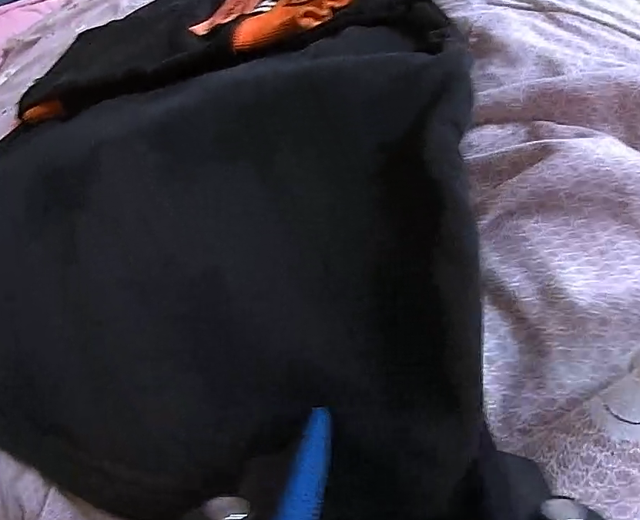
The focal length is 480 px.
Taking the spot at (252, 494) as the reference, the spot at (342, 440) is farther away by 2.8 cm.
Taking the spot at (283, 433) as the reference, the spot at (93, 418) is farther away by 2.3 cm.
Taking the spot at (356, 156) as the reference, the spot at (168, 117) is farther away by 5.7 cm.
